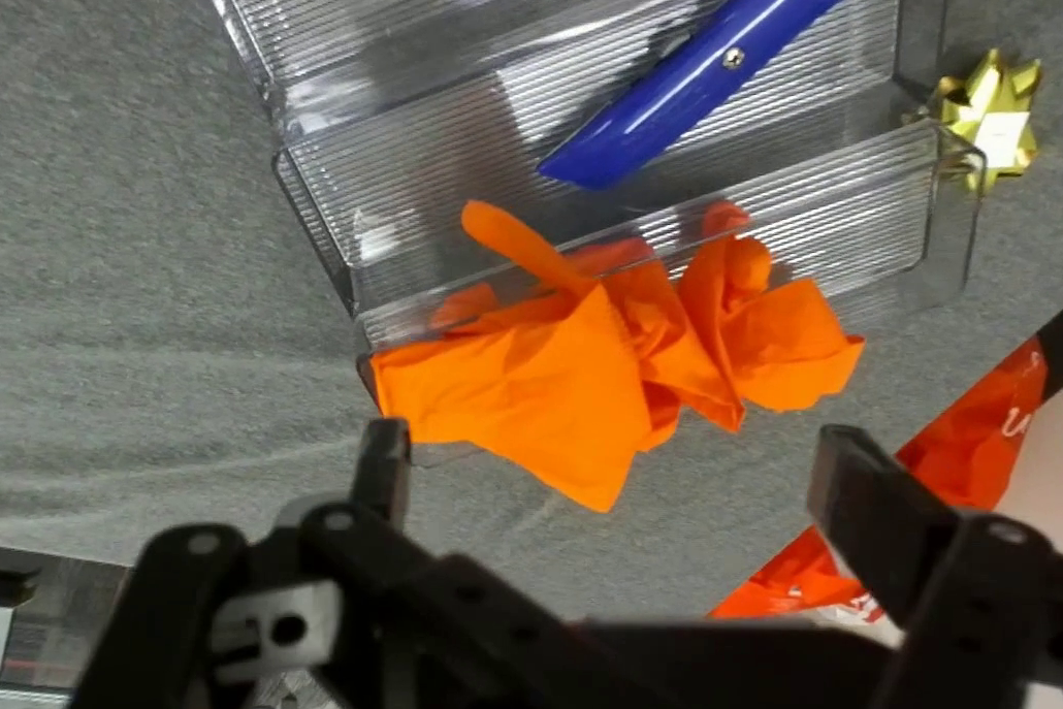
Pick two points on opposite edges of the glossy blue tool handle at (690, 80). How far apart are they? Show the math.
True size ≈ 2.8 cm
Endpoints: (669, 55), (715, 108)
Apparent size = sqrt((715 - 669)^2 + (108 - 55)^2) = 70 px
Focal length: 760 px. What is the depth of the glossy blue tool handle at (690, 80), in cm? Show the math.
Distance = focal length * true size / apparent size = 760 * 2.8 / 70 = 30.4 cm
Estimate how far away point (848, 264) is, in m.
0.33
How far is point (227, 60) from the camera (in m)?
0.32
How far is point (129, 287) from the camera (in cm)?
38.0
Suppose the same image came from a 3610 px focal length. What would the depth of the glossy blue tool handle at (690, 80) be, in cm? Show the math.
Distance = focal length * true size / apparent size = 3610 * 2.8 / 70 = 144.4 cm
